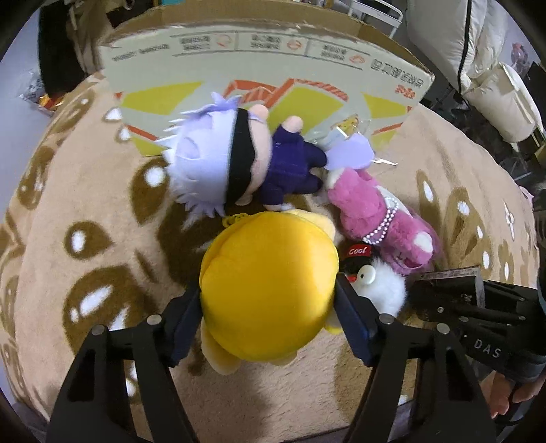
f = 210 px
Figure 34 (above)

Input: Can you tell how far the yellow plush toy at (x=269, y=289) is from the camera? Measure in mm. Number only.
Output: 95
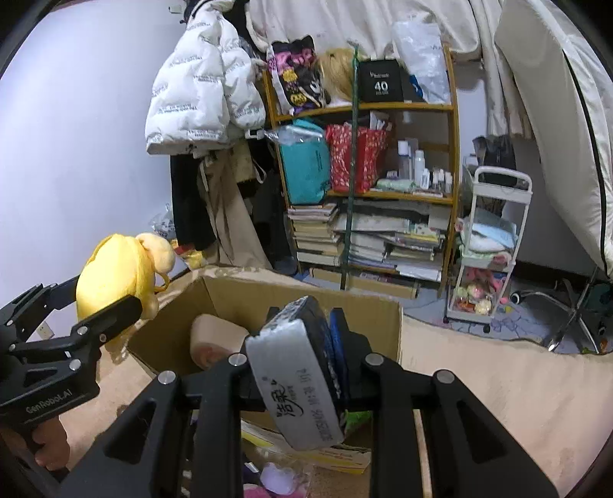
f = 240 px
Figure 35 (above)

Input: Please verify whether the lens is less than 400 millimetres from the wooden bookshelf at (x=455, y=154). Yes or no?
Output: no
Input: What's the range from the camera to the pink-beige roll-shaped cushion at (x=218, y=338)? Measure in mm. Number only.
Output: 244
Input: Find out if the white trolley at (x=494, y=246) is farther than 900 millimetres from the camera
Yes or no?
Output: no
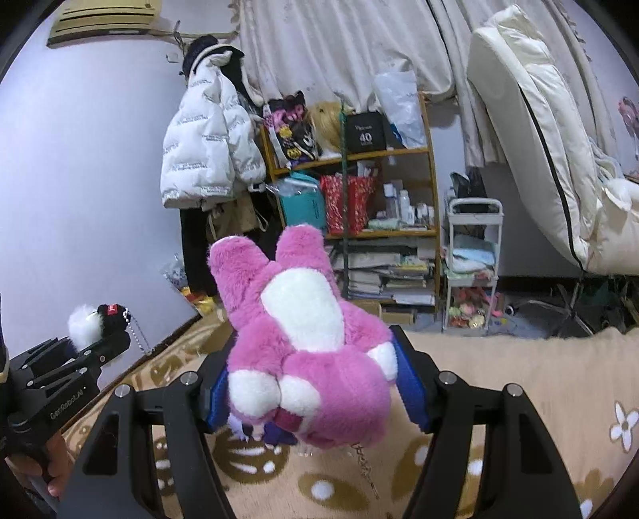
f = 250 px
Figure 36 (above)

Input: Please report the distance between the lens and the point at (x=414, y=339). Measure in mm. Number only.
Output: 419
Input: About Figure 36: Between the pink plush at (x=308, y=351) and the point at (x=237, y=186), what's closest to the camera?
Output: pink plush at (x=308, y=351)
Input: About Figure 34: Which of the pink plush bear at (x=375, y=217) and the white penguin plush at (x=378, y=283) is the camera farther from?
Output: pink plush bear
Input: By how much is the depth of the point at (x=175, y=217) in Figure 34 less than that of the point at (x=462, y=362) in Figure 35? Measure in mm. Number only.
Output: 83
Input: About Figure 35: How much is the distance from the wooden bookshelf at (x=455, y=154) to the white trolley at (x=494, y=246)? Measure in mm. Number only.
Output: 309
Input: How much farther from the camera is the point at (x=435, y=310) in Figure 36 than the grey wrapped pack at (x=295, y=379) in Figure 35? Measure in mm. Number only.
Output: 943
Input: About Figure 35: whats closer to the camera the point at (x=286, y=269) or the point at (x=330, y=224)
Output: point at (x=330, y=224)
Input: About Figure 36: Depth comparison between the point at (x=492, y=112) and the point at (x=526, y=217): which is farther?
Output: point at (x=526, y=217)
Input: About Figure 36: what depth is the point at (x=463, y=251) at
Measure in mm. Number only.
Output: 784
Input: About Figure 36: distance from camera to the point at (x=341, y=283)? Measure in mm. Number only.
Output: 1153
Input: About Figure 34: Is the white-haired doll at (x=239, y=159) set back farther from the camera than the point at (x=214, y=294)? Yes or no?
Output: yes
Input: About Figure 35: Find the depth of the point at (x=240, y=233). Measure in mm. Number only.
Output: 1061
